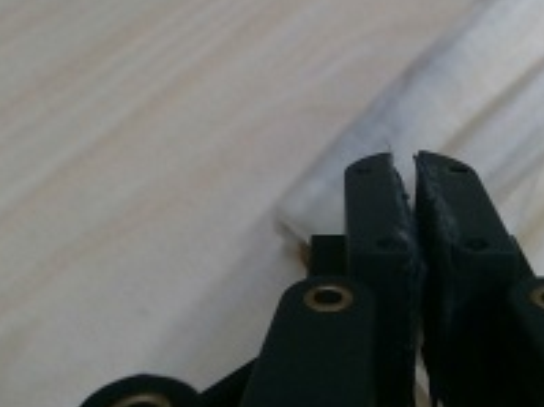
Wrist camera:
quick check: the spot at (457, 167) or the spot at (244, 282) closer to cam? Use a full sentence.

Comparing the spot at (457, 167) and the spot at (244, 282), the smaller distance from the camera belongs to the spot at (457, 167).

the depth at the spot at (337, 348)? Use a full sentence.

Relative to the camera, the spot at (337, 348) sits at a depth of 6.5 centimeters.

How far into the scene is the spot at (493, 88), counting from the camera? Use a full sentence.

The camera's distance to the spot at (493, 88) comes out to 16.3 centimeters.

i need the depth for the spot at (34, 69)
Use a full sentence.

The spot at (34, 69) appears at a camera distance of 19.1 centimeters.

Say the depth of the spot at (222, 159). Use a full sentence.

The spot at (222, 159) appears at a camera distance of 16.7 centimeters.

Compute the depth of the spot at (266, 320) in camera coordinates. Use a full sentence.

The distance between the lens and the spot at (266, 320) is 14.7 centimeters.

